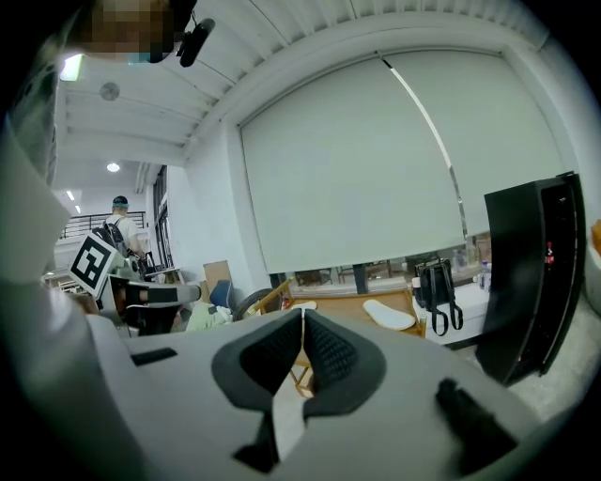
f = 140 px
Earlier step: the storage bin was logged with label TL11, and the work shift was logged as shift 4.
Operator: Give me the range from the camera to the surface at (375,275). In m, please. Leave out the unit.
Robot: 1.29
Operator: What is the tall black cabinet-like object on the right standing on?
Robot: The grey floor
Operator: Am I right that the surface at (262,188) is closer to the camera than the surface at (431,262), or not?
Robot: No.
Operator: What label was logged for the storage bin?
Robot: The storage bin was logged with label TL11.
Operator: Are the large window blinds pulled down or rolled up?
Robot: Pulled down
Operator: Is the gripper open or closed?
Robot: Slightly open
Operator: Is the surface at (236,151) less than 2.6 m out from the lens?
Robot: Yes.
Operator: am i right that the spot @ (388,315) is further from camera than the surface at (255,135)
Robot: No.
